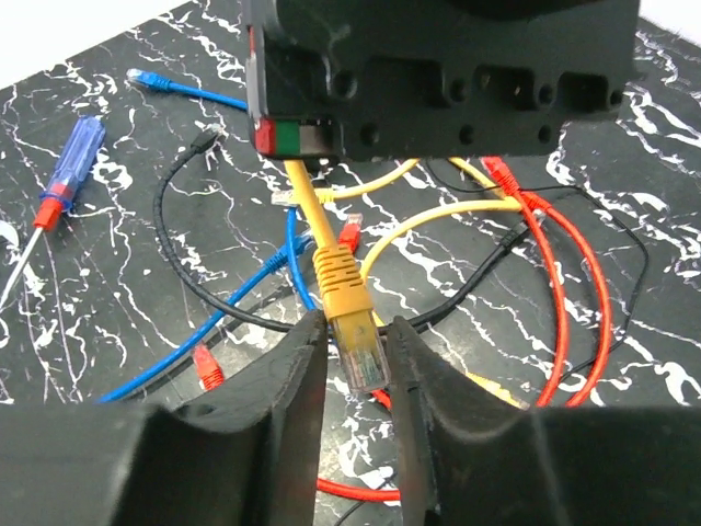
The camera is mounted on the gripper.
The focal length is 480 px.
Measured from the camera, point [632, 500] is 2.9 centimeters away.
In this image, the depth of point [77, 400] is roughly 31.9 centimeters.
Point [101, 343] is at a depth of 33.9 centimeters.
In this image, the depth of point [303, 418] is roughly 8.8 centimeters.
